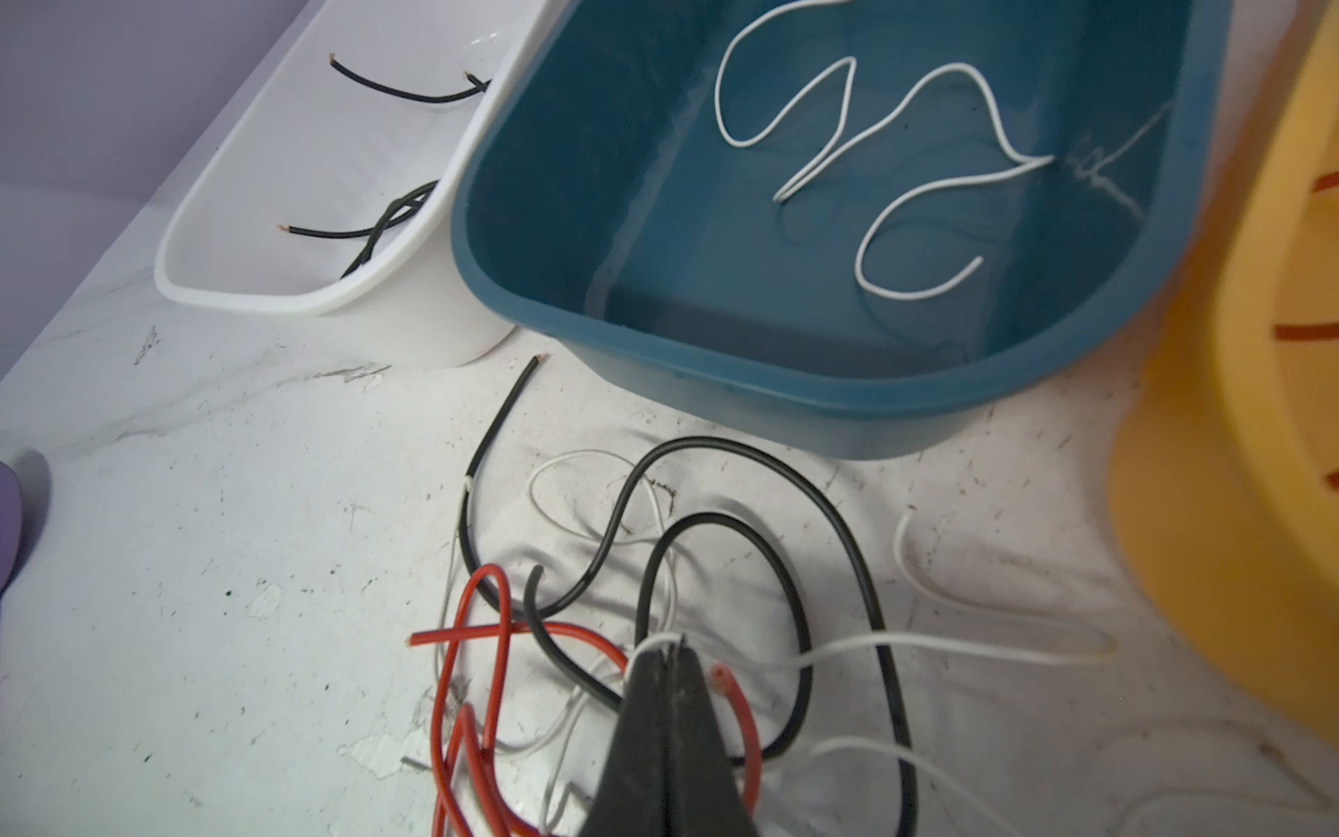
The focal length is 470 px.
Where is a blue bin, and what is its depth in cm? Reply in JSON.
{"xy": [625, 239], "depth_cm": 19.3}
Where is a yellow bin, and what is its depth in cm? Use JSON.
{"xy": [1192, 480], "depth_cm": 7.2}
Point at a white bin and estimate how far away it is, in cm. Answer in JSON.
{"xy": [332, 146], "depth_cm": 25.4}
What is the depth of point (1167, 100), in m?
0.083
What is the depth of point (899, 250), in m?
0.155
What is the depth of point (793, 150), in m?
0.187
